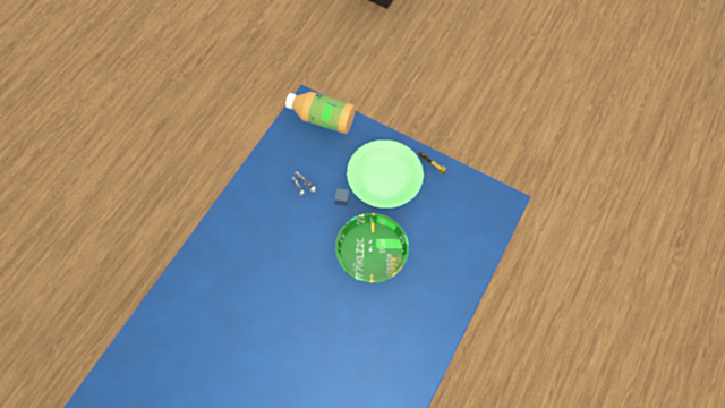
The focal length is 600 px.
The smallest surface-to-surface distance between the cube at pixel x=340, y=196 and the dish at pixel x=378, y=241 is 0.038 meters.
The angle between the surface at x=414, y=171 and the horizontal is 37°.
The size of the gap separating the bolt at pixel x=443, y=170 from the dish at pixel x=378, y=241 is 0.149 meters.
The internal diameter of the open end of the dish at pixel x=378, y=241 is 0.129 meters.
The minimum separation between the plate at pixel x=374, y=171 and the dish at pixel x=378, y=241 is 0.017 meters.
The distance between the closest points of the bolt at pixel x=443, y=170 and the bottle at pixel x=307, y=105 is 0.152 meters.
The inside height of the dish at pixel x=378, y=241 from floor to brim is 0.024 meters.
